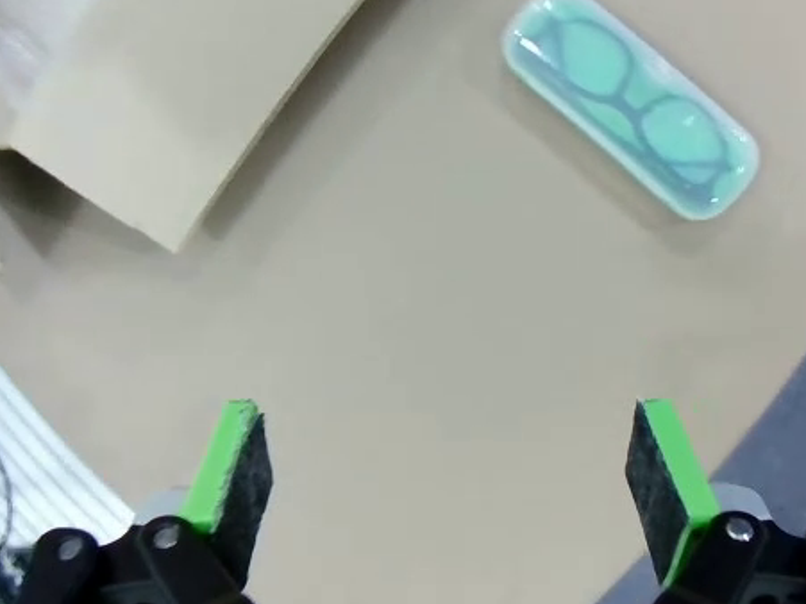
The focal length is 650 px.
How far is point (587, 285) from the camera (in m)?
0.373
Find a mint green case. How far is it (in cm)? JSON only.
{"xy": [583, 61], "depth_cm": 35.0}
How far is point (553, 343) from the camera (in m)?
0.375
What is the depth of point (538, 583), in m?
0.379
